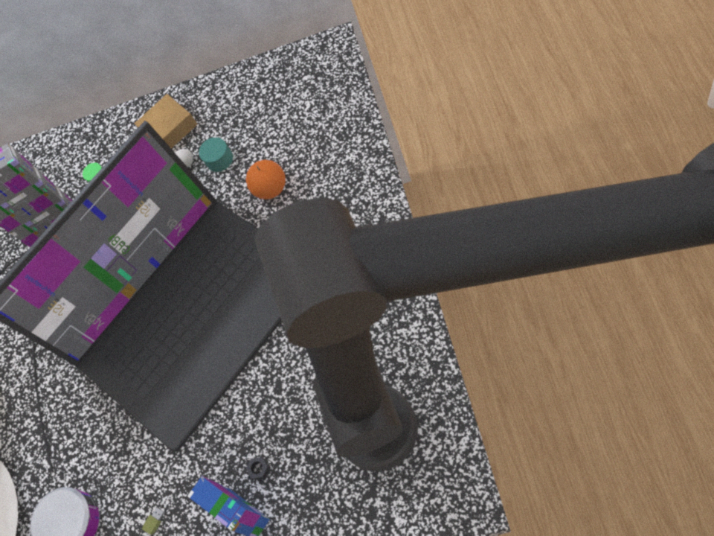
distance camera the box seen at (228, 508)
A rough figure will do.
About 920 millimeters.
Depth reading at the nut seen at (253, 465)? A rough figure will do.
About 1019 millimeters.
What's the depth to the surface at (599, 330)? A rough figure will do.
About 1635 millimeters.
